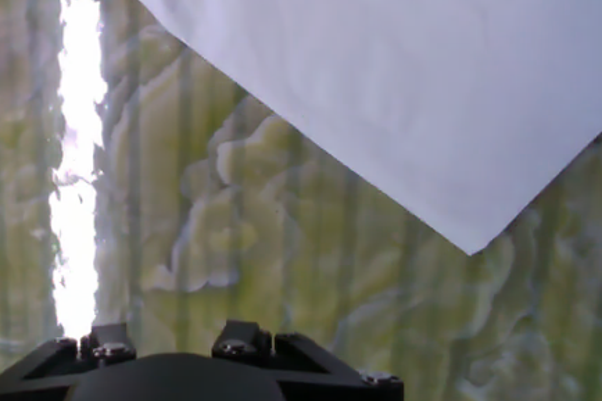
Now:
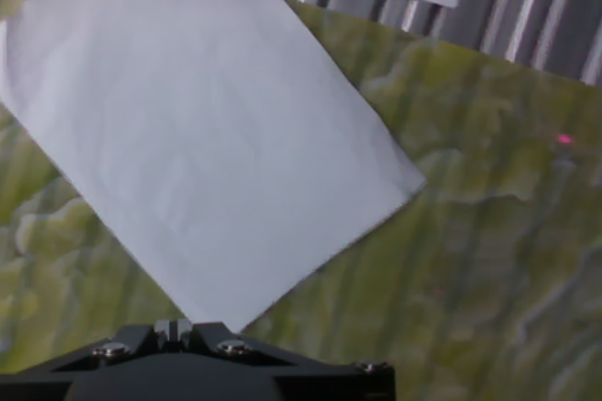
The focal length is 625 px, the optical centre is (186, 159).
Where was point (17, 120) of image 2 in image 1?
[186, 44]
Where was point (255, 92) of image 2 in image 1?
out of view
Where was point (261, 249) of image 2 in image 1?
[509, 129]
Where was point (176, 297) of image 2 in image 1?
[411, 207]
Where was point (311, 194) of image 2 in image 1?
[569, 48]
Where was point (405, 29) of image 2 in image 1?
out of view
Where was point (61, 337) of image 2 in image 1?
[288, 263]
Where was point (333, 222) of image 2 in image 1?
out of view
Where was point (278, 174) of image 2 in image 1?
[517, 32]
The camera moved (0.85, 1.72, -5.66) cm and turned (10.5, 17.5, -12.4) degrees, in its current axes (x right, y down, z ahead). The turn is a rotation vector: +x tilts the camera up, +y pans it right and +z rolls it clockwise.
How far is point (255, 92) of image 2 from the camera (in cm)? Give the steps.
Match in image 1: out of view, so can't triangulate
Depth: about 46.4 cm
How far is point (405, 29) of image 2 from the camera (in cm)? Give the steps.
Match in image 1: out of view, so can't triangulate
Depth: about 45.9 cm
